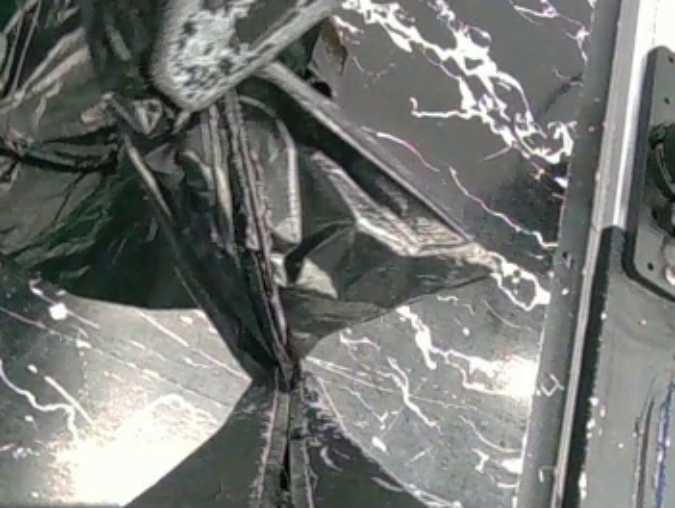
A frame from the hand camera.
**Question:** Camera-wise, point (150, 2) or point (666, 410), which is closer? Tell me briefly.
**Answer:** Point (150, 2) sits closer.

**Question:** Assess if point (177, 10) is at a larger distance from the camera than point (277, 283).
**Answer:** No.

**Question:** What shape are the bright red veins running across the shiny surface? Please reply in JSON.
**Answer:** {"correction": "The veins are white, not bright red", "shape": "jagged and branching"}

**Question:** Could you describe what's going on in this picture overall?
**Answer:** A dark, shiny, crumpled material with folds and pale highlights lies over a glossy dark surface with white, marble-like veins. Bright reflections show on the surface at the lower left and towards the right. Along the right side there is a straight metallic edge and a dark piece of hardware.

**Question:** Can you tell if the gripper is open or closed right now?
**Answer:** Not clear from this view

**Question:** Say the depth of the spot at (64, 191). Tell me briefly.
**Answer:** Somewhere near 327mm.

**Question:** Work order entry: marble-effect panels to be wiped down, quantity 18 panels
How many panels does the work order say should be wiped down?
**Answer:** 18 panels

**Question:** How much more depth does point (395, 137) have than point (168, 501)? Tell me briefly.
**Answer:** Estimated 360mm.

